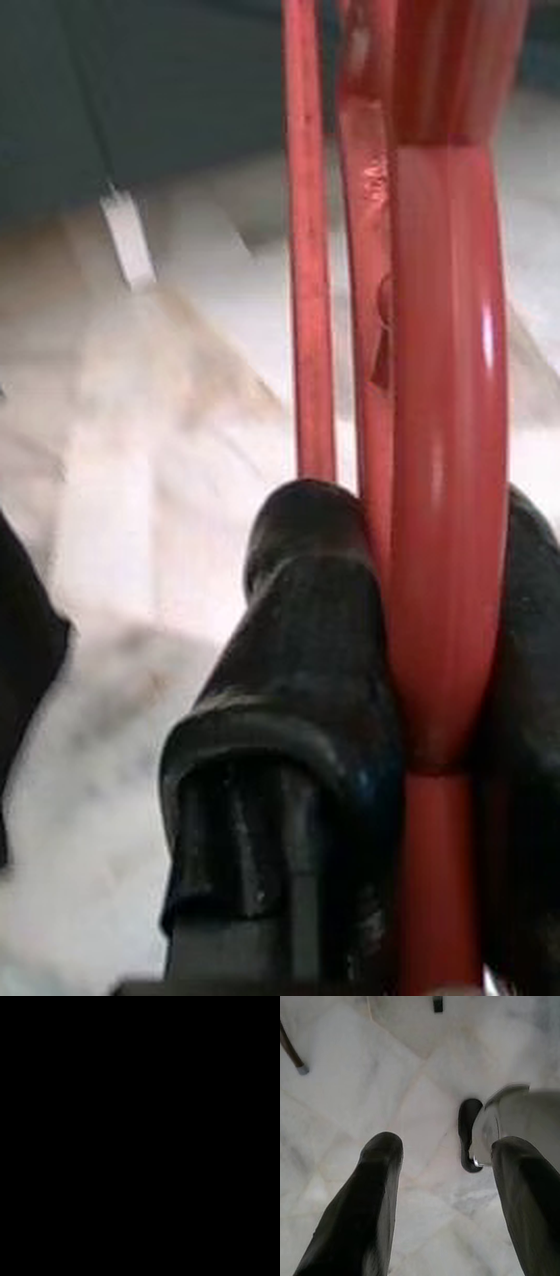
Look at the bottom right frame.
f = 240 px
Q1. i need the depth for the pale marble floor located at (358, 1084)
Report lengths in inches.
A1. 24.5 in

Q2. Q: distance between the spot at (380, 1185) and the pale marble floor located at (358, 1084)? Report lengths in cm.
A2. 59.7 cm

